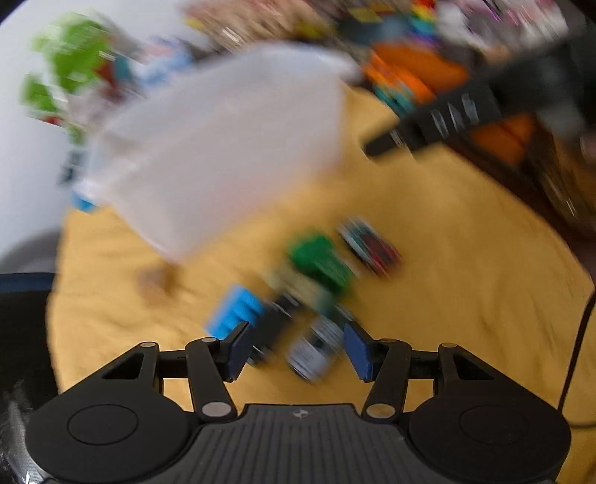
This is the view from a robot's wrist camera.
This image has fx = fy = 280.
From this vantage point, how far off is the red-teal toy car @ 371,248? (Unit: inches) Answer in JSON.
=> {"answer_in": 9.1}
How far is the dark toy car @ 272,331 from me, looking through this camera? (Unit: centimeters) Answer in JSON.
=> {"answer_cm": 20.9}
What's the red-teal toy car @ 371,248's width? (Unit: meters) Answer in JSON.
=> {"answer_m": 0.029}
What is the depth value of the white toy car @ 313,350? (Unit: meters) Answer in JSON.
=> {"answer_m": 0.197}
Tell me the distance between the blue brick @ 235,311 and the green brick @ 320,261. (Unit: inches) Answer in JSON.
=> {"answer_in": 3.1}
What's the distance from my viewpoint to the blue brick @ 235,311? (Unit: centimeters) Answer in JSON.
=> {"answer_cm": 21.1}
